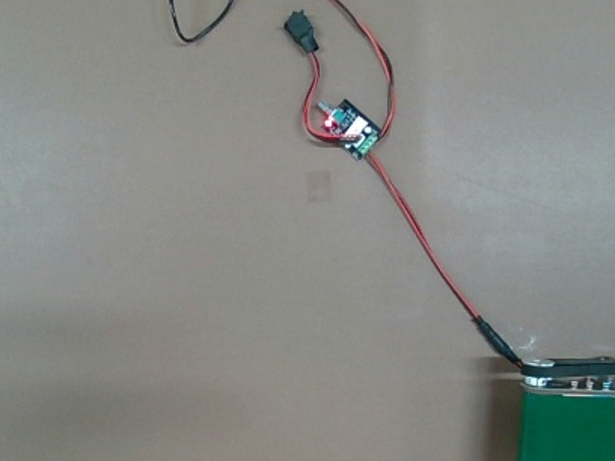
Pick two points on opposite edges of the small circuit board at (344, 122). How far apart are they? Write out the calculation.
Real size ≈ 6.3 cm
Edge pixels: (321, 102), (371, 146)
Apparent size = √((371 - 321)² + (146 - 102)²) = 67 px
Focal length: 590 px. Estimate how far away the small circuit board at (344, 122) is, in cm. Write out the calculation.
Depth = focal length × real size / apparent size = 590 × 6.3 / 67 = 55.5 cm
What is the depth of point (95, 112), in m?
0.558
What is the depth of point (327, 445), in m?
0.589
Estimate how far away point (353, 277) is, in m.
0.572
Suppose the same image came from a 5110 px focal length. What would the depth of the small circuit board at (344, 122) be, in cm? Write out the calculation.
Depth = focal length × real size / apparent size = 5110 × 6.3 / 67 = 480.5 cm
